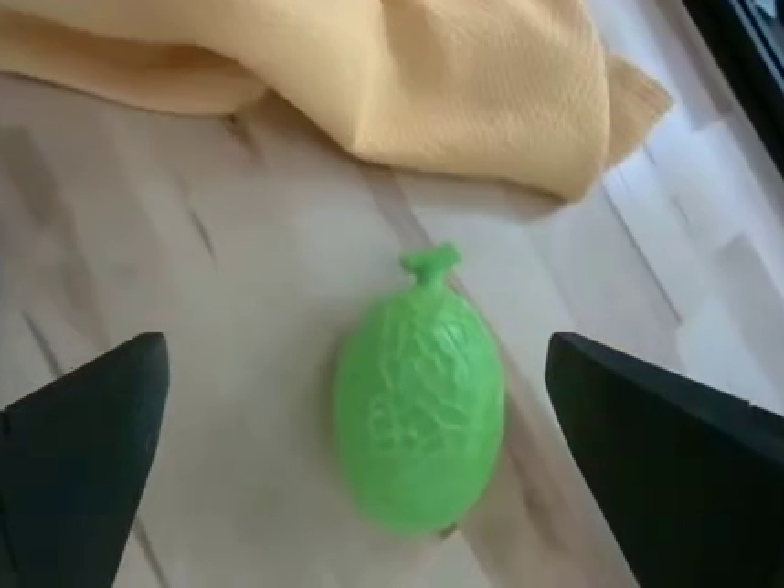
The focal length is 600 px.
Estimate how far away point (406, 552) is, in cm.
18.7
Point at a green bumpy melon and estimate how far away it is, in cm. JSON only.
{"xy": [421, 369], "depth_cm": 15.7}
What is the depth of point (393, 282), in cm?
21.1
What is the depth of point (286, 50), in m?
0.170
